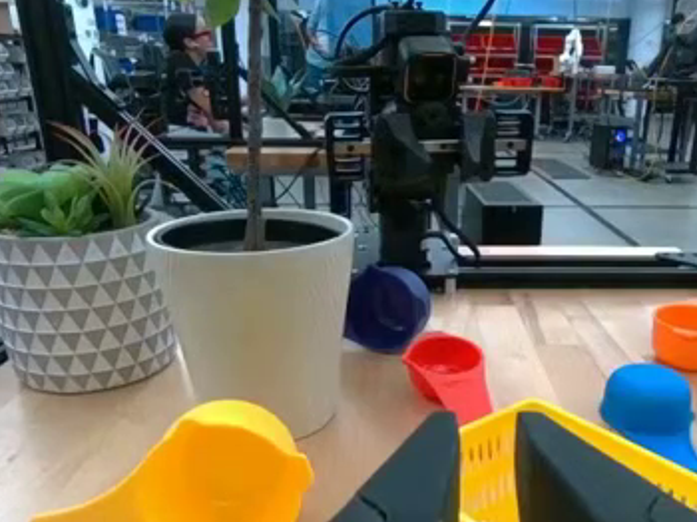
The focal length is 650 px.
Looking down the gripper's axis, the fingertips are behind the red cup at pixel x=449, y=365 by 0.39 meters.
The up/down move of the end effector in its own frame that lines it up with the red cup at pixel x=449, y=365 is 0.15 meters down.
